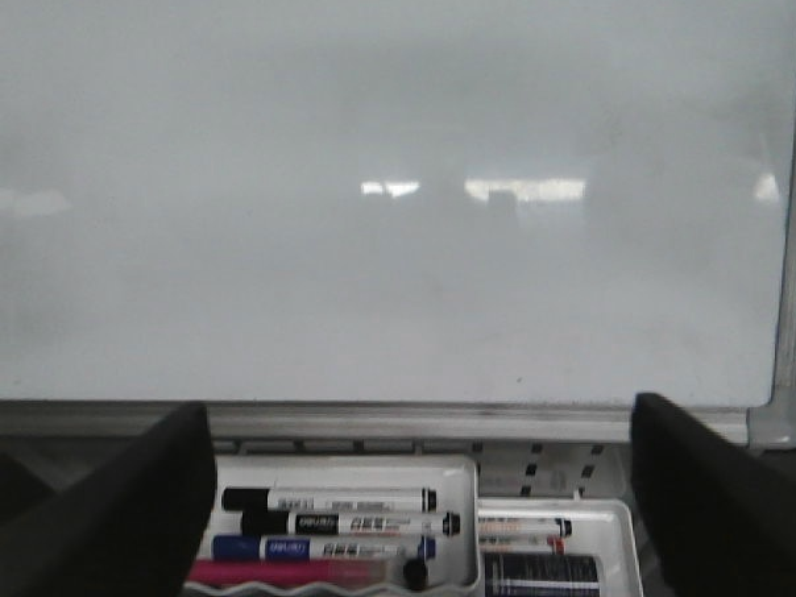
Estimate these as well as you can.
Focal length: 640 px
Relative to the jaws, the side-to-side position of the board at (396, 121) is one centimetre left.
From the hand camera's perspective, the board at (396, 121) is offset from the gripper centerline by three centimetres up.
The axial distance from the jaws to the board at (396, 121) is nineteen centimetres.
